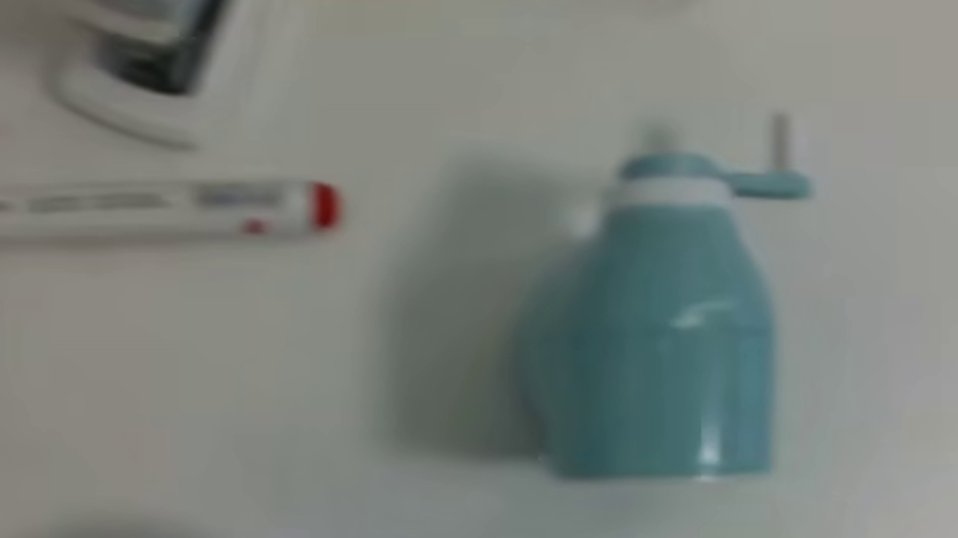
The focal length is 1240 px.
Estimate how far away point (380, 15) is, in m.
0.395
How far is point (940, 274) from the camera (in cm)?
41.9
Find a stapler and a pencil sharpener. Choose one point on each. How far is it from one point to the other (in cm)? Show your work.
Stapler: pixel (164, 1), depth: about 31.2 cm
Pencil sharpener: pixel (663, 345), depth: about 31.9 cm
Gap across the image: about 15.2 cm
Depth gap = 31.9 - 31.2 = 0.7 cm
Straight-line distance = sqrt(gap across the image^2 + depth gap^2) = sqrt(15.2^2 + 0.7^2) = 15.2 cm
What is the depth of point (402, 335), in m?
0.387
